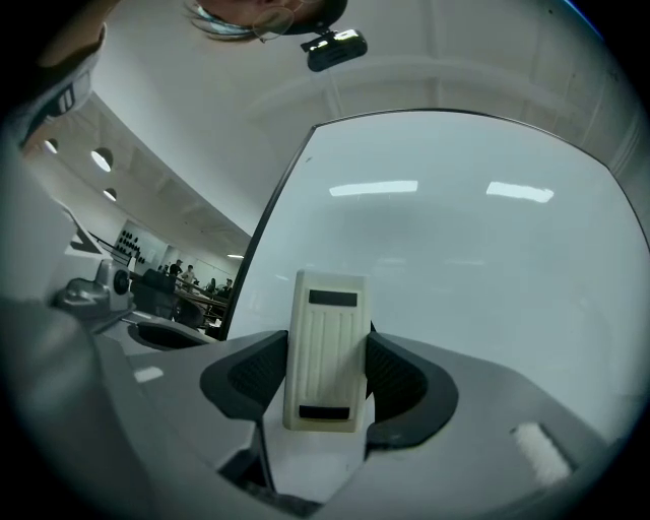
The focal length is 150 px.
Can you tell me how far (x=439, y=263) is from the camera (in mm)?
143

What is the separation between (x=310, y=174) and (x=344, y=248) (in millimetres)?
188

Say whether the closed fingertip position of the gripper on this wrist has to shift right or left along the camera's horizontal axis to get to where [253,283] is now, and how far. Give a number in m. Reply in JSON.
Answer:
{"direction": "left", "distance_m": 0.102}

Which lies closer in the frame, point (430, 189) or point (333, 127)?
point (430, 189)

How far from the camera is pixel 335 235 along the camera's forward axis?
0.662 ft

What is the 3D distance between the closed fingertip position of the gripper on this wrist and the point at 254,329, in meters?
0.126

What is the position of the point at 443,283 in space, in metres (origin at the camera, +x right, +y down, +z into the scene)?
(0.119, 0.027, 0.134)

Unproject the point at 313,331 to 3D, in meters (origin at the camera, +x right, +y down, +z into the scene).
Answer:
(-0.008, 0.046, 0.089)

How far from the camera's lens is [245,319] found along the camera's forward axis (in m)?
0.194

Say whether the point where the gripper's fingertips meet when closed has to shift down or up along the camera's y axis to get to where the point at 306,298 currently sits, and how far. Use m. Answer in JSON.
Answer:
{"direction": "up", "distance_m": 0.027}

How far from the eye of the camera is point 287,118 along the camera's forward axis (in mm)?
1752

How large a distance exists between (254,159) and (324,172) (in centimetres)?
291.1

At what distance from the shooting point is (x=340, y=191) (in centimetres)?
23.3

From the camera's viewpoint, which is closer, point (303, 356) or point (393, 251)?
point (303, 356)

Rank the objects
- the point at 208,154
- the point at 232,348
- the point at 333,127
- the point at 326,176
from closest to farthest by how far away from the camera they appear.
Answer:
the point at 232,348, the point at 326,176, the point at 333,127, the point at 208,154

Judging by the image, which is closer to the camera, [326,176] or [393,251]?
[393,251]

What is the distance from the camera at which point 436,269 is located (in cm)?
14.2

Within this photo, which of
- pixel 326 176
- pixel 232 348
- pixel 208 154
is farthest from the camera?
pixel 208 154

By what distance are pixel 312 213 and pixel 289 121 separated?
2.559 metres

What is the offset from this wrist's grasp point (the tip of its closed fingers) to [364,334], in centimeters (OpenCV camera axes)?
(3.1, -0.4, -1.7)

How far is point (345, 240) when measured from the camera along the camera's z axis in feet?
0.635

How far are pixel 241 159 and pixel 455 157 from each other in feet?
9.758

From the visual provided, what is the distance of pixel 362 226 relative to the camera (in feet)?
0.636

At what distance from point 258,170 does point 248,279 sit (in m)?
3.016

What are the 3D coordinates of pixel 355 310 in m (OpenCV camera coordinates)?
(0.019, 0.034, 0.094)

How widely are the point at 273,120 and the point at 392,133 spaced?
253.8 cm

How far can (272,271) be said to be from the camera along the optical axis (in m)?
0.211
